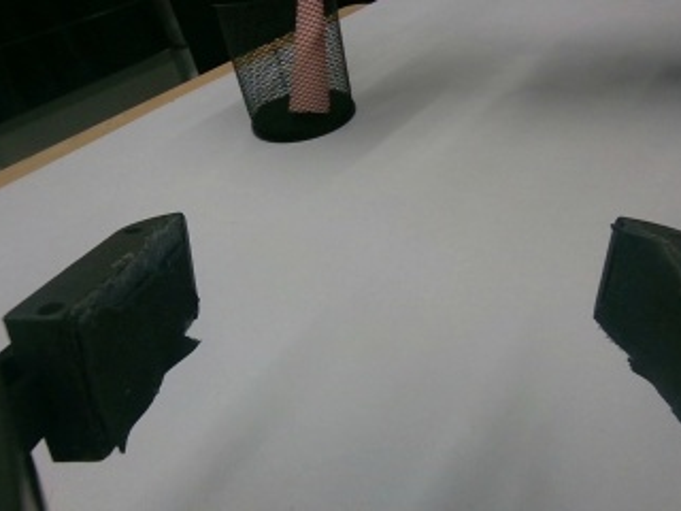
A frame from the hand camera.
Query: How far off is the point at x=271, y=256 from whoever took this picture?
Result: approx. 9.6 in
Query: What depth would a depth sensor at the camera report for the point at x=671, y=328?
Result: approx. 2.8 in
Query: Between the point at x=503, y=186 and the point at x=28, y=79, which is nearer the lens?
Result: the point at x=503, y=186
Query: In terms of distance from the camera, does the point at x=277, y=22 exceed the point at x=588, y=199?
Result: yes
